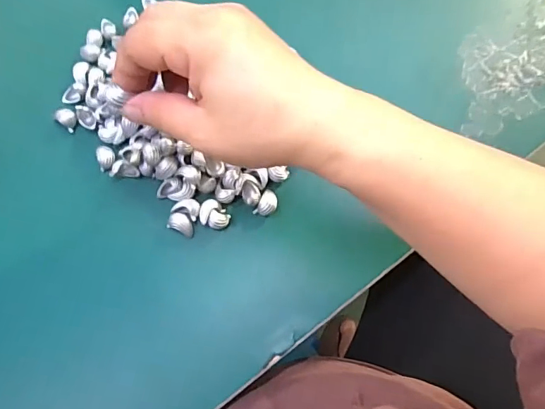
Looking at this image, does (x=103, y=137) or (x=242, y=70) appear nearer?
(x=242, y=70)

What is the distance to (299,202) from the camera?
305 millimetres

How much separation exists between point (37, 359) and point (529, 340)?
37.8cm

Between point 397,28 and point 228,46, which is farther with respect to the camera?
point 397,28

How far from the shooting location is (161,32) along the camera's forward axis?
0.601 feet

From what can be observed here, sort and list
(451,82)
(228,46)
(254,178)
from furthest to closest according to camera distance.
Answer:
(451,82)
(254,178)
(228,46)

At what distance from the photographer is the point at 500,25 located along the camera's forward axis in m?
0.346

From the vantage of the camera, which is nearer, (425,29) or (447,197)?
(447,197)

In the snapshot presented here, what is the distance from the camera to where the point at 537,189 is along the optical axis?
0.199 m

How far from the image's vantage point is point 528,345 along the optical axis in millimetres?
215

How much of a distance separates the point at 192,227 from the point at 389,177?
153 millimetres

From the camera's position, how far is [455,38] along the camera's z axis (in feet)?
1.125

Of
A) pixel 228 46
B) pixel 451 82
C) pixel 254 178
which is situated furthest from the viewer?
pixel 451 82

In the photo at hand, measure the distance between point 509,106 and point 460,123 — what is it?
42 millimetres

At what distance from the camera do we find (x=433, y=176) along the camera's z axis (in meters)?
0.189

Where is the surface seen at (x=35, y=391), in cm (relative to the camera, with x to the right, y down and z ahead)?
(-20.8, 16.5, 36.5)

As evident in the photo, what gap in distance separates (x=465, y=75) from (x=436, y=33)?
0.044 metres

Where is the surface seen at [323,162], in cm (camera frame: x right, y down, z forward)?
(2.4, -1.9, 19.4)

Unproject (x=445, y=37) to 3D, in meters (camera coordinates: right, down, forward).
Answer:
(0.141, -0.136, 0.343)

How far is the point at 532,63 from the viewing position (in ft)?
1.098

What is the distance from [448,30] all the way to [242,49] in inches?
9.54

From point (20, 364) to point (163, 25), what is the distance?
325 mm

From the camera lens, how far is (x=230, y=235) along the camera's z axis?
30.8 centimetres
